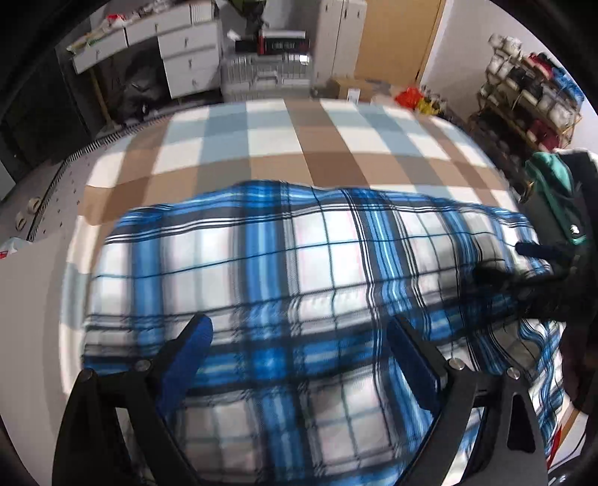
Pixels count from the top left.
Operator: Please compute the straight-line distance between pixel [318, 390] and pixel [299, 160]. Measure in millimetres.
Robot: 243mm.
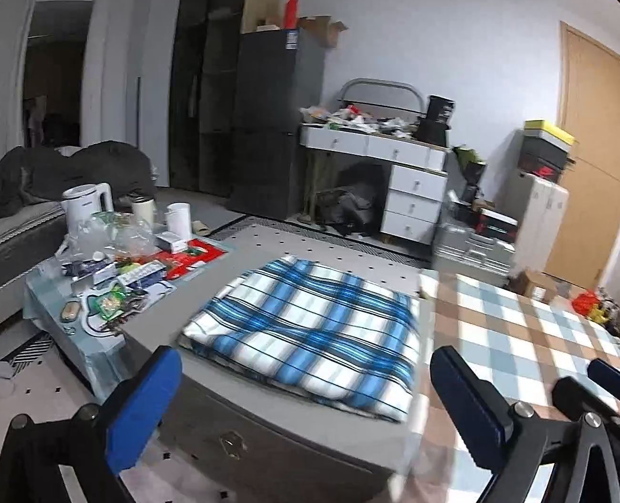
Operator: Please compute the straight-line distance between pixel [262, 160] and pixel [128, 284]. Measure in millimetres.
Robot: 1513mm.
